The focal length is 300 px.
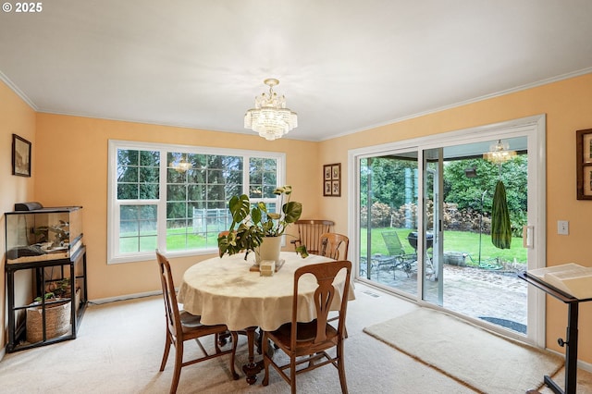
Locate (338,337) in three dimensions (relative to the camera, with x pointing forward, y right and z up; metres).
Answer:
(2.05, 0.29, -0.97)

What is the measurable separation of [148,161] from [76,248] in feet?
4.78

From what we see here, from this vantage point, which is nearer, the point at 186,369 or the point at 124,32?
the point at 124,32

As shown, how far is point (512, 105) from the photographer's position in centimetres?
286

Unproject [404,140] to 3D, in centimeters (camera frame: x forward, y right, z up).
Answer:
(391, 144, 75)

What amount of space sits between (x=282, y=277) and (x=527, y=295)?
2.39 metres

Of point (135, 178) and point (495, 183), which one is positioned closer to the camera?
point (495, 183)

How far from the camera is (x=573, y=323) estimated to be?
76.5 inches

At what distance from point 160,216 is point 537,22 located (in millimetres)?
4365

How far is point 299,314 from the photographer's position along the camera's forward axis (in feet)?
6.36

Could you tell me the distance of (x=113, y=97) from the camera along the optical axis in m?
3.07

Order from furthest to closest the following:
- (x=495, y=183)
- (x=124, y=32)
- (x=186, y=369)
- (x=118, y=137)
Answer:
(x=118, y=137) → (x=495, y=183) → (x=186, y=369) → (x=124, y=32)

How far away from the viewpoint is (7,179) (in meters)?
2.70

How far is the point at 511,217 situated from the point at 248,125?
9.07 ft

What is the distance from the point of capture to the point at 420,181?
3838 millimetres

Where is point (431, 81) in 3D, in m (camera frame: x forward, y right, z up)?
(2.65, 1.21, 1.03)

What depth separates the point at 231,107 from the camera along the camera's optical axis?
3.45 m

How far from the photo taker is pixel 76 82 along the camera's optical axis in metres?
2.67

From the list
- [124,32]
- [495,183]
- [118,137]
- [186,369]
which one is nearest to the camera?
[124,32]

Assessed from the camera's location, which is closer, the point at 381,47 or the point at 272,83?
the point at 381,47

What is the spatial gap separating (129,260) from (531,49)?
15.4 feet

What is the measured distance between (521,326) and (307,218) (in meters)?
3.33

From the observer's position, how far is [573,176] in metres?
2.48
